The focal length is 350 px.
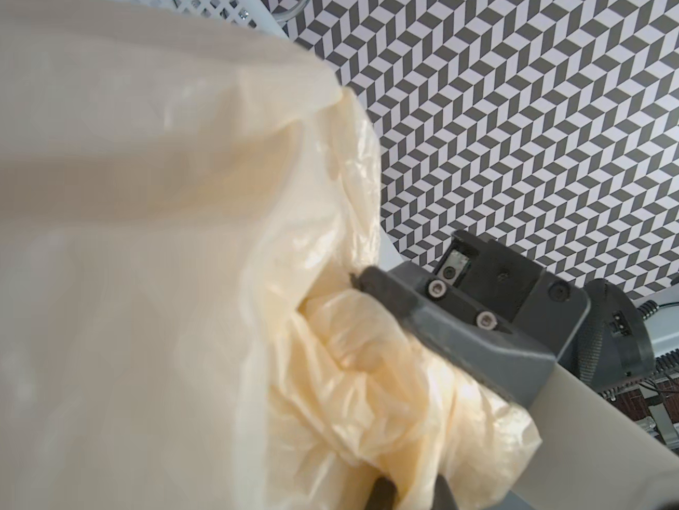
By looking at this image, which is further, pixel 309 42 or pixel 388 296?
pixel 309 42

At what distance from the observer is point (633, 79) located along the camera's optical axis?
0.49m

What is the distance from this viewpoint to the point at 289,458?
0.225ft

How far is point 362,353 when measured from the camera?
0.07 meters

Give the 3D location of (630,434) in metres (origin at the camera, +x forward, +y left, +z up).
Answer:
(0.091, -0.088, -0.051)

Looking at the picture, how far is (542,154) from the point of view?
1.858ft

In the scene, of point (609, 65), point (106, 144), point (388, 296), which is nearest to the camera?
point (106, 144)

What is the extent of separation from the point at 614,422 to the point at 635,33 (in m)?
0.61

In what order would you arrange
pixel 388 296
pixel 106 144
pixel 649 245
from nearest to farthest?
pixel 106 144 < pixel 388 296 < pixel 649 245

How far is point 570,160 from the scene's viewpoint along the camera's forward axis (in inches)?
21.90

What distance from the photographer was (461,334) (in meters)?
0.09

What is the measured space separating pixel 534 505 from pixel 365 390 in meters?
0.09

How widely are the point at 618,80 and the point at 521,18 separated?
0.561 ft

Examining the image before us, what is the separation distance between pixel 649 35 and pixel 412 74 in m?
0.34

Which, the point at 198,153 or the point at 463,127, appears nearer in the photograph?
the point at 198,153

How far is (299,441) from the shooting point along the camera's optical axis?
6.9 cm

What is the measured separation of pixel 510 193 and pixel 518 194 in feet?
0.05

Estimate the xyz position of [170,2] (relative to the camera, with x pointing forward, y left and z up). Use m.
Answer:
(0.377, 0.156, 0.222)

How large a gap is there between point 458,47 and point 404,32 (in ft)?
0.29

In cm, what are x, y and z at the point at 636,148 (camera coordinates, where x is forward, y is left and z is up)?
(51.9, -48.3, 16.4)

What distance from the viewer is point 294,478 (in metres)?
0.07

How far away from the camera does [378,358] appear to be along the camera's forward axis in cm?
7.1

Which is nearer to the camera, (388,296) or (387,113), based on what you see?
(388,296)
